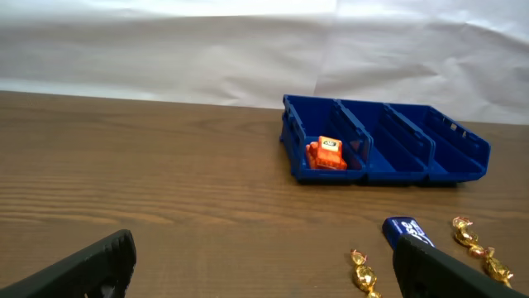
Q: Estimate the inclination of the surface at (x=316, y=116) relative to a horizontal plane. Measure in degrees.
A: 87°
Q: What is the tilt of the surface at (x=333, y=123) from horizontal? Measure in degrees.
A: 89°
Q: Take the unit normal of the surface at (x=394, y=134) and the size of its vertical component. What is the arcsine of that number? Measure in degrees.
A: 5°
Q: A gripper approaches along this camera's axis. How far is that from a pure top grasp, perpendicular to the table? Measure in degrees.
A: 58°
